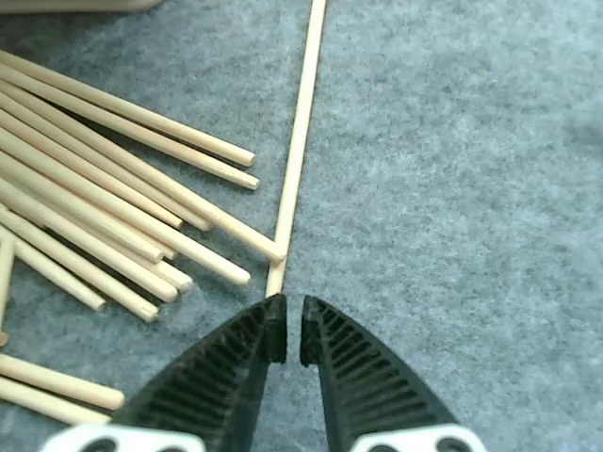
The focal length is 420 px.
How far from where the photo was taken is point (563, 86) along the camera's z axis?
17.2 cm

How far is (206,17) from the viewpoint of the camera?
18.4 centimetres

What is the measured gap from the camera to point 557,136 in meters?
0.166

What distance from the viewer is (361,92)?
0.566 ft

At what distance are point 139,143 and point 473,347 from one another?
14.5 centimetres

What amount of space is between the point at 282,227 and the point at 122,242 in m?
0.056

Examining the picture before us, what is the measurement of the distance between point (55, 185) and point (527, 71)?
0.188 metres

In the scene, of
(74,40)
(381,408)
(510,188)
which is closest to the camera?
(381,408)

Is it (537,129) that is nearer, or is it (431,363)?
(431,363)

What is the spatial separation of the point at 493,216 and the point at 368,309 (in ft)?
0.191

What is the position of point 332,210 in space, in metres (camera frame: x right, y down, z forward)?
(0.007, -0.006, 0.159)

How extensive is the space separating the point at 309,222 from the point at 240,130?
0.154ft

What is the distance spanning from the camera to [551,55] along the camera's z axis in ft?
0.577

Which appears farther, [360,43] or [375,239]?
[360,43]

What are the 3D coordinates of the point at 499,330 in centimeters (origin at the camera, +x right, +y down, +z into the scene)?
(6.5, 3.6, 14.7)

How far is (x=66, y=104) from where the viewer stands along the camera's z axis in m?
0.165

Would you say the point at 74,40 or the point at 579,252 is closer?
the point at 579,252

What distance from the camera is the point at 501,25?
18.0 cm

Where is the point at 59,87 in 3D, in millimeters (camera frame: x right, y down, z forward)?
(-99, -55, 167)

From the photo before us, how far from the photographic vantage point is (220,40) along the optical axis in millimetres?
180

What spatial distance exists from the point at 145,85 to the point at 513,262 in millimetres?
159

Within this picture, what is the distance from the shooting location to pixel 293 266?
154 millimetres

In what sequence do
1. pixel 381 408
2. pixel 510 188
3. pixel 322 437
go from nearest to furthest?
pixel 381 408, pixel 322 437, pixel 510 188
